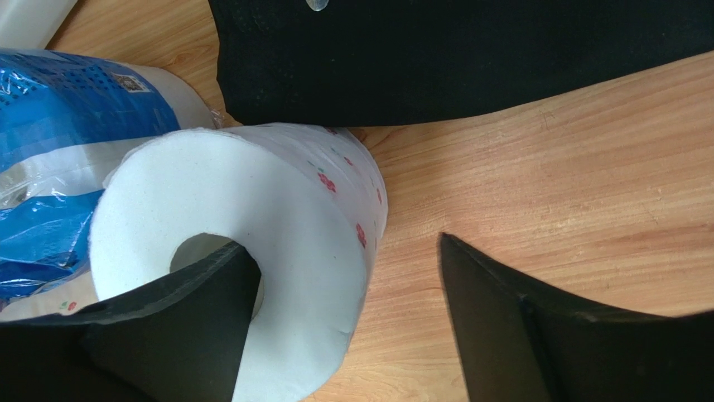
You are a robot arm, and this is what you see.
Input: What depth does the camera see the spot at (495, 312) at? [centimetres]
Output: 8.9 centimeters
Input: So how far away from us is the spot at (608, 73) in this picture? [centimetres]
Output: 17.8 centimeters
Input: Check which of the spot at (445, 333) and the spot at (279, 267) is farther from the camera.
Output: The spot at (445, 333)
